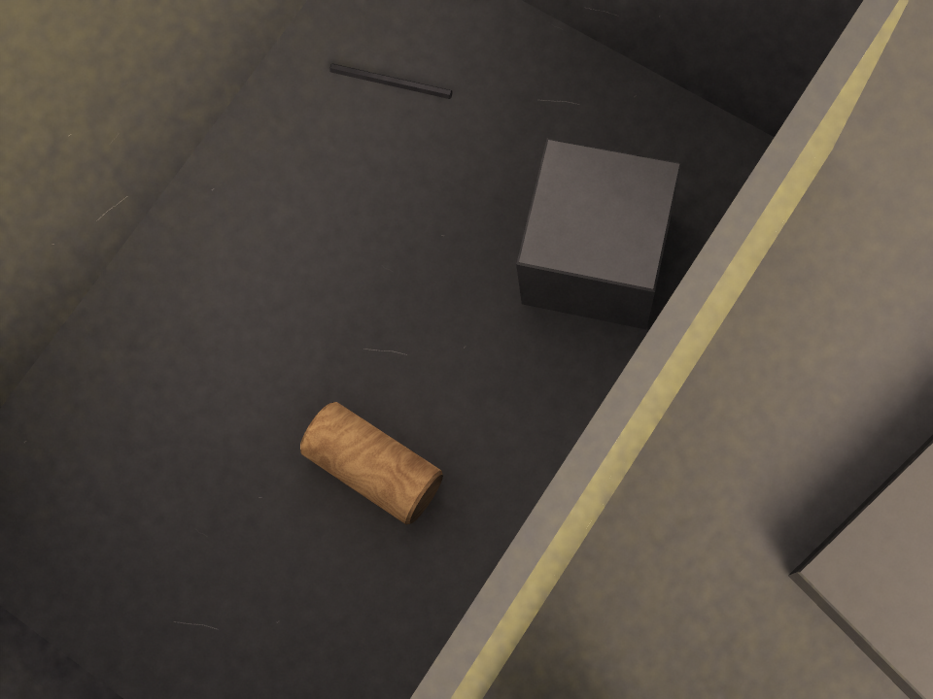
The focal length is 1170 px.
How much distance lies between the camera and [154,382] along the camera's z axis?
52.6 cm

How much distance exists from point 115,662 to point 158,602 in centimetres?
3.0

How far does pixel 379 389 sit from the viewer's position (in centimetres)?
51.6

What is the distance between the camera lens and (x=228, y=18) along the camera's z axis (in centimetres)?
51.8

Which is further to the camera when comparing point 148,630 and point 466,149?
point 466,149

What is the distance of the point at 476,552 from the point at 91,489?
0.565 ft

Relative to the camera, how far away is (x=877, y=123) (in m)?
0.531

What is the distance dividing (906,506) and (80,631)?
0.347 metres

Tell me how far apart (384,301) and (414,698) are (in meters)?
0.238

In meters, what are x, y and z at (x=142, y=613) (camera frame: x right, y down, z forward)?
(-0.138, 0.113, 0.500)

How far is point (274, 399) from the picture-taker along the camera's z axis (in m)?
0.519

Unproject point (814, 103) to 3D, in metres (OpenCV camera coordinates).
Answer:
(0.105, -0.075, 0.354)

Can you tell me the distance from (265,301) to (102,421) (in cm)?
9.0

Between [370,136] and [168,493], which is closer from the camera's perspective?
[168,493]

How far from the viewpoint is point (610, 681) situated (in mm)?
479

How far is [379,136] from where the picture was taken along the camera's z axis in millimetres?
547

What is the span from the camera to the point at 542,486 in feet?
1.636

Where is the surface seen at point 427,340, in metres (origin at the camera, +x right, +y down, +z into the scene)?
(-0.017, -0.004, 0.520)

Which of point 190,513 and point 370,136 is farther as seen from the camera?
point 370,136

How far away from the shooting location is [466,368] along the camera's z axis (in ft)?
1.689

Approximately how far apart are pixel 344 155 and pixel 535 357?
13.3 cm
